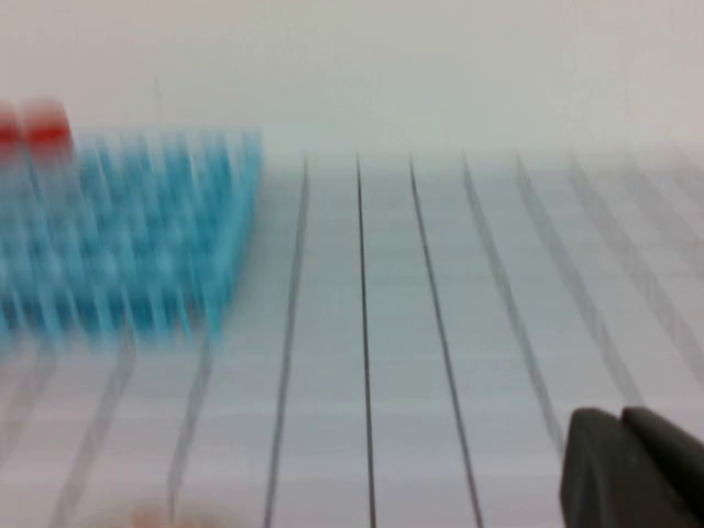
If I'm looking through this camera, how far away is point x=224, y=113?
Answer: 24.2 in
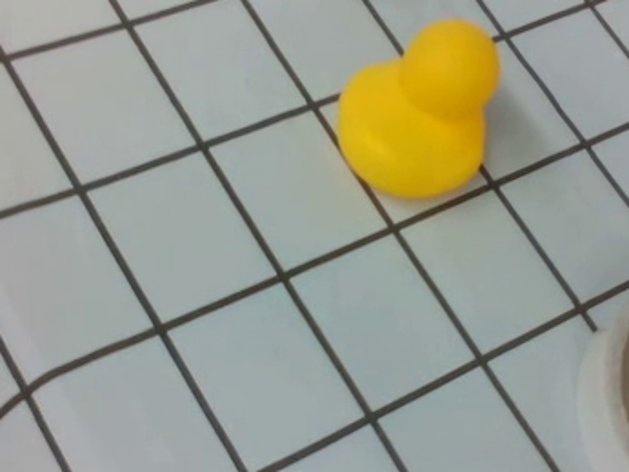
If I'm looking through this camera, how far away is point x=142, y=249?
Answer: 12.3 in
